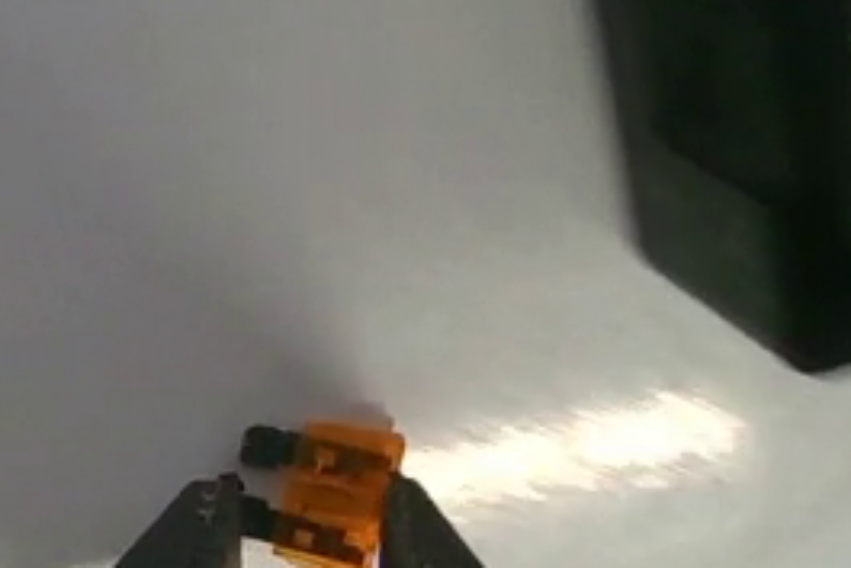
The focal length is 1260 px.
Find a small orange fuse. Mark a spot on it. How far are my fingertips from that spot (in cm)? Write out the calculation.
Where the fingertips would meet: pixel (256, 493), depth: about 15.0 cm
Small orange fuse: pixel (332, 466), depth: about 15.0 cm
Forward = object depth - fingertip depth = 15.0 - 15.0 = 0.0 cm
Right of the fingertips: about 0.9 cm
Down from the fingertips: about -0.3 cm
Total distance = sqrt(forward^2 + right^2 + down^2) = sqrt(0.0^2 + 0.9^2 + (-0.3)^2) = 0.9 cm
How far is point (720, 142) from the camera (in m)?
0.126
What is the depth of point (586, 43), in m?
0.143
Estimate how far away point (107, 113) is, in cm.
13.6
